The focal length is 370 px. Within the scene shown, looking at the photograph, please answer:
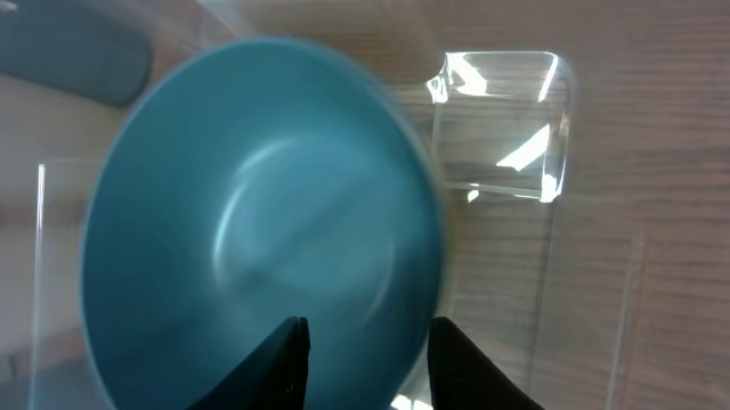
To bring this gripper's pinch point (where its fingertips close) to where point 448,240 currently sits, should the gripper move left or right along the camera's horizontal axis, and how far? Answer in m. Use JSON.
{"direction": "right", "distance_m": 0.051}

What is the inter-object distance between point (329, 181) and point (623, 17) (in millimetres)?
173

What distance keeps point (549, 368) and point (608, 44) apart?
17.5 cm

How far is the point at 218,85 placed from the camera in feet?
0.548

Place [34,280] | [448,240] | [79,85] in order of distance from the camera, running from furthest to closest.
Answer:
1. [34,280]
2. [79,85]
3. [448,240]

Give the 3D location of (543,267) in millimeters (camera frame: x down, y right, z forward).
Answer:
(35, 100, 202)

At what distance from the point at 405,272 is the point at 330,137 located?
0.079m

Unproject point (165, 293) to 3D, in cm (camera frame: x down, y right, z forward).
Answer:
(4.8, -10.4, 19.5)

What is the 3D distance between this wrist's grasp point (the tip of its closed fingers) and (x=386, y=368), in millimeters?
72

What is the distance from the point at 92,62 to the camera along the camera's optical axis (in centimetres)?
23.2

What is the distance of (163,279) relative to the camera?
197 mm

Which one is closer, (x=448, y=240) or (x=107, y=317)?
(x=107, y=317)

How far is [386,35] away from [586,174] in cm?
13.7

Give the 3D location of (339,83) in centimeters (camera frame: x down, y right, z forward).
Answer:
(-4.8, -0.9, 14.7)

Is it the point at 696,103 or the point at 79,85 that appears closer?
the point at 696,103

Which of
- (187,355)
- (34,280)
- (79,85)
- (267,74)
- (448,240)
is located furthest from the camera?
(34,280)

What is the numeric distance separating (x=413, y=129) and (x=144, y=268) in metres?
0.166

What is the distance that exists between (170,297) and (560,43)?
24.8cm

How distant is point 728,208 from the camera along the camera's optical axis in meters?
0.176

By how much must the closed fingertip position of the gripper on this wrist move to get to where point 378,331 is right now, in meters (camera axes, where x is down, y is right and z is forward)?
(0.029, 0.008, 0.088)

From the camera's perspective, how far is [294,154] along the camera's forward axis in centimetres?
20.2

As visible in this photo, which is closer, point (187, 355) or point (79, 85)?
point (187, 355)

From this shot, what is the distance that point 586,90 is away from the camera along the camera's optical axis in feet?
0.634

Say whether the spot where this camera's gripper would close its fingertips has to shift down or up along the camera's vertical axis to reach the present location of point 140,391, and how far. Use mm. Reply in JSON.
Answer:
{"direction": "down", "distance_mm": 48}

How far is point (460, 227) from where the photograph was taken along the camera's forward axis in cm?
21.4

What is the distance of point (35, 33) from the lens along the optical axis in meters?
0.191

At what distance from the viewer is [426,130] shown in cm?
21.8
